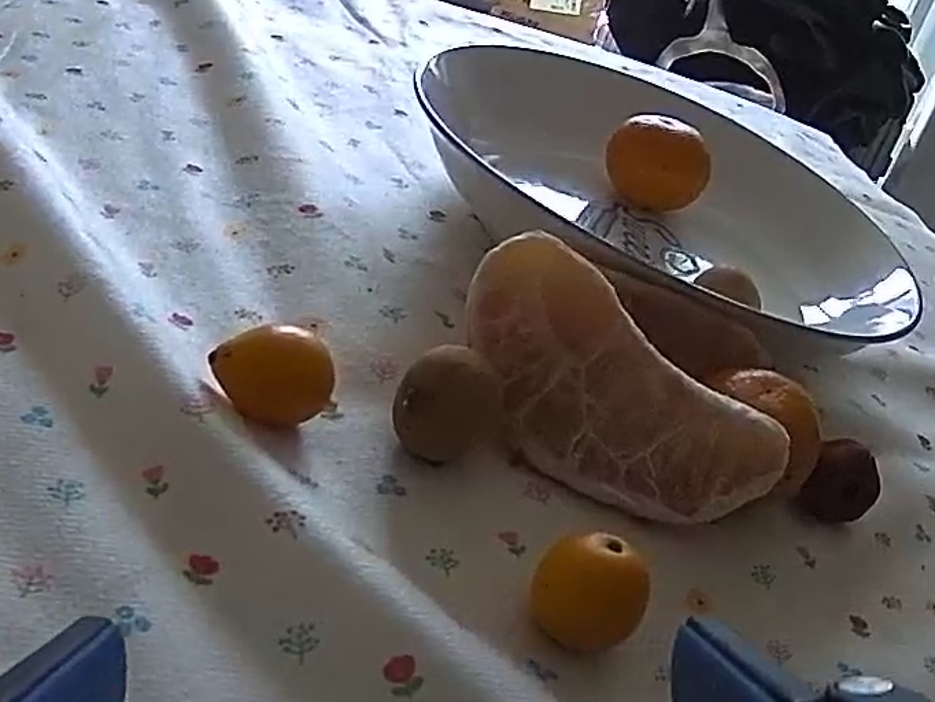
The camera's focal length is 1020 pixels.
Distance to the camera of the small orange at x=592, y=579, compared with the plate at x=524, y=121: closer.
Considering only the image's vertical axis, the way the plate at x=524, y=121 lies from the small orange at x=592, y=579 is up.
